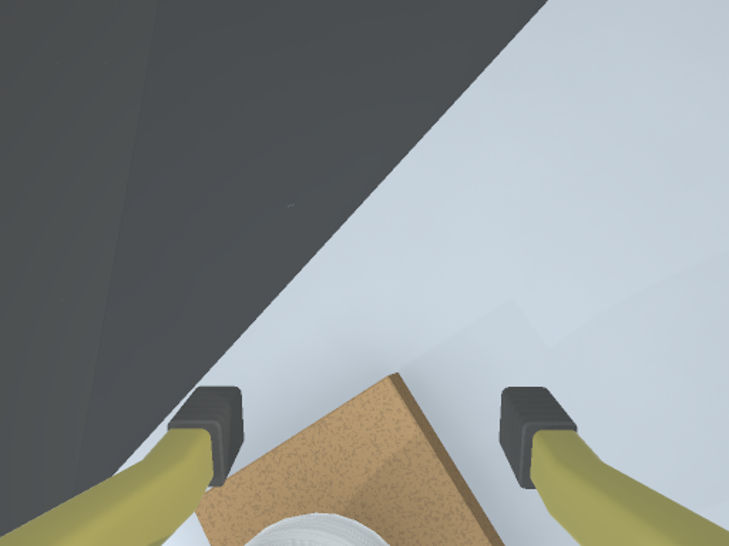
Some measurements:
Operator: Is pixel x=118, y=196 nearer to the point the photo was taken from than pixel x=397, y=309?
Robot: No
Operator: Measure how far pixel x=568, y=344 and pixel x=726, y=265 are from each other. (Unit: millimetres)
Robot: 65 mm
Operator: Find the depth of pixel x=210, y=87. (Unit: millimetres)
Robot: 256 mm
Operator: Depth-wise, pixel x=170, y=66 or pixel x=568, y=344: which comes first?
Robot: Pixel x=568, y=344
